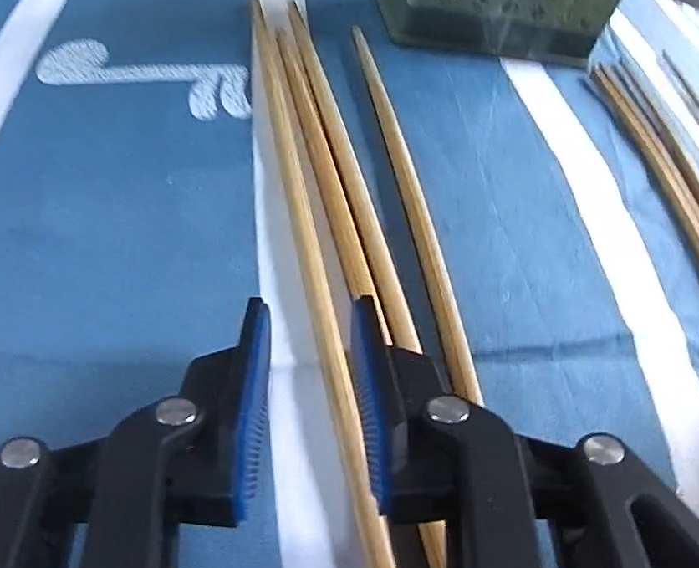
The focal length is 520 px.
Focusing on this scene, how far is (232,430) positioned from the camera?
79mm

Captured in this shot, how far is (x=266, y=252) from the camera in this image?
0.529 feet

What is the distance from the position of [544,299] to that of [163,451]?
0.142 meters

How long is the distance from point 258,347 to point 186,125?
11.6 cm

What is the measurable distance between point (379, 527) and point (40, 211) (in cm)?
14.3

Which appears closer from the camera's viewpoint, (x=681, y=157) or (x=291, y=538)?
(x=291, y=538)

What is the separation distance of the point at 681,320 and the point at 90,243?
8.81 inches

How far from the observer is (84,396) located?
0.126 m

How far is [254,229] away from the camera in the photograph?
16.5cm

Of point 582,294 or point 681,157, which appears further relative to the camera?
point 681,157

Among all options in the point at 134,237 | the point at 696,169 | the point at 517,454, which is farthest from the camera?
the point at 696,169

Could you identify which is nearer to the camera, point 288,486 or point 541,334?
point 288,486

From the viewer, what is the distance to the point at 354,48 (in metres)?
0.228

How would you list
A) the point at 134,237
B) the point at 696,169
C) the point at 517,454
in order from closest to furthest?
1. the point at 517,454
2. the point at 134,237
3. the point at 696,169

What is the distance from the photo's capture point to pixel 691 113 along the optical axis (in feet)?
0.898

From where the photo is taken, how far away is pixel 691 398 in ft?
0.535

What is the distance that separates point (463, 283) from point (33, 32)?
0.744 ft

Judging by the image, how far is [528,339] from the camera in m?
0.164

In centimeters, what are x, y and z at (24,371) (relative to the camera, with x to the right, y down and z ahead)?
(-9.1, 2.9, 12.4)

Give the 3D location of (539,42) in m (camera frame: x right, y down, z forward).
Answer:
(0.107, -0.127, 0.245)

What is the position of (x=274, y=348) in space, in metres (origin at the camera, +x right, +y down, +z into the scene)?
(-0.021, 0.019, 0.146)

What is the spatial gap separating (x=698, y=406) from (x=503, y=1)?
20.6 centimetres

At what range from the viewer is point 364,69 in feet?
0.703
